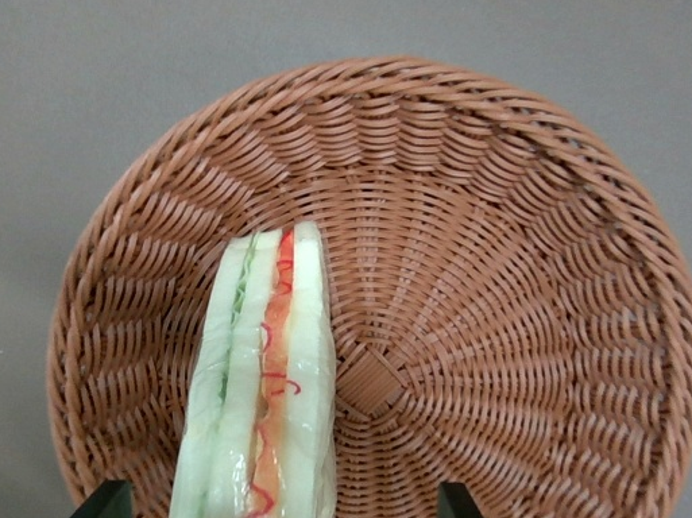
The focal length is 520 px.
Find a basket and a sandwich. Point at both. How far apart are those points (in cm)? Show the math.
Basket: pixel (528, 329), depth: about 26.6 cm
Sandwich: pixel (258, 424), depth: about 18.5 cm
Offset across the image: about 13.1 cm
Depth offset = 26.6 - 18.5 = 8.1 cm
Total distance = sqrt(offset across the image^2 + depth offset^2) = sqrt(13.1^2 + 8.1^2) = 15.4 cm
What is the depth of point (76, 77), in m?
0.264
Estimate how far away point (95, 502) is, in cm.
13.2
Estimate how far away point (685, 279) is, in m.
0.222
